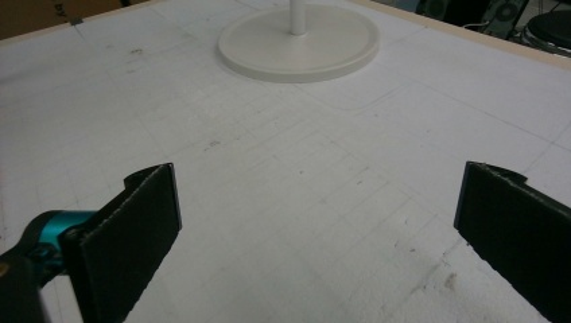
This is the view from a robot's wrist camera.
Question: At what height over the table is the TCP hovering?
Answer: 8.4 cm

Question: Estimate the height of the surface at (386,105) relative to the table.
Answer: 0.0 cm

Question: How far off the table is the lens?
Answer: 17.0 cm

